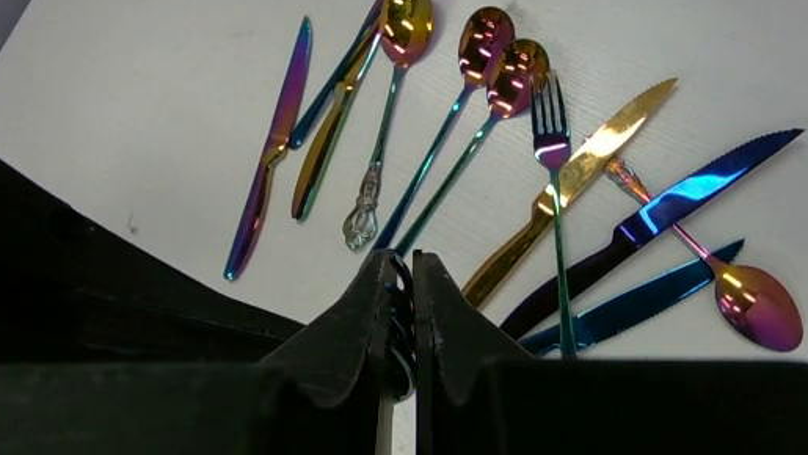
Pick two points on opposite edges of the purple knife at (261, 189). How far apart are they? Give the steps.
Real span ≈ 20.5 cm
Edge pixels: (234, 280), (311, 30)
Span in the image = √((311 - 234)² + (280 - 30)²) = 262 px
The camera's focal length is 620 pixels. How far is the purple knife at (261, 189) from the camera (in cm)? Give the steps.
Depth = focal length · real span / span in the image = 620 · 20.5 / 262 = 48.5 cm
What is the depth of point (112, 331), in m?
0.13
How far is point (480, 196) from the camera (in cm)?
41.5
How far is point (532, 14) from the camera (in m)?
0.43
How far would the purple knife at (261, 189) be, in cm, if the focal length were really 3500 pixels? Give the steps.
Depth = focal length · real span / span in the image = 3500 · 20.5 / 262 = 273.9 cm
